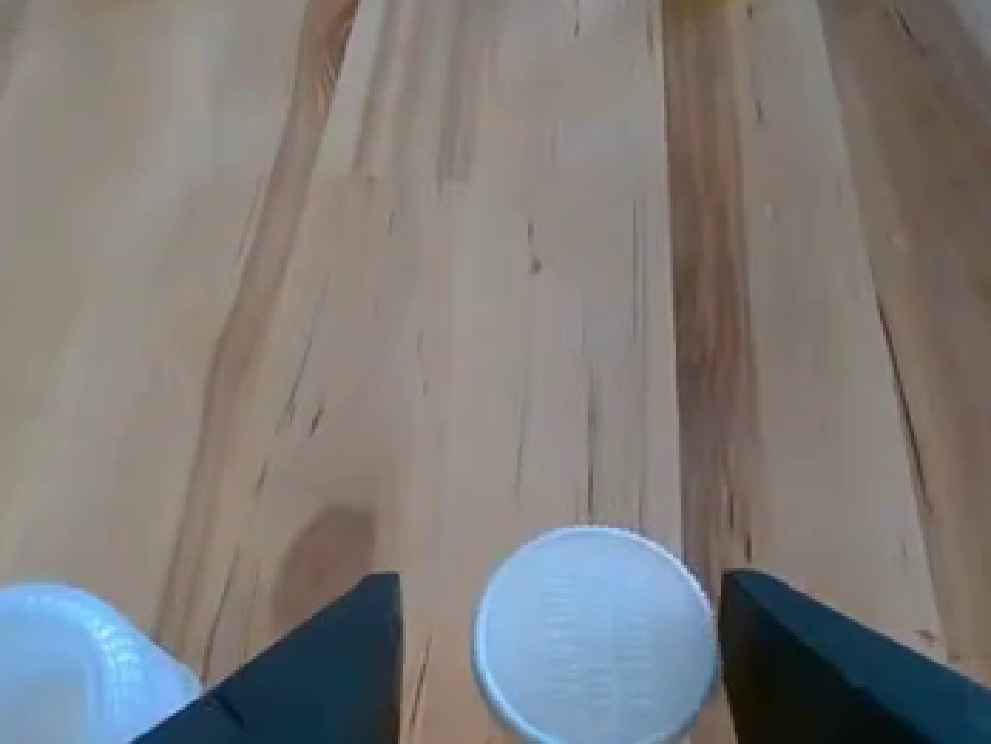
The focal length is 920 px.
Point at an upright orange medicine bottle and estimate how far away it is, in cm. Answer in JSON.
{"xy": [592, 660], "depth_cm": 9.4}
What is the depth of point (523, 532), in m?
0.172
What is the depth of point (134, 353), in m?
0.199
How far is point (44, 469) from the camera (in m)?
0.183
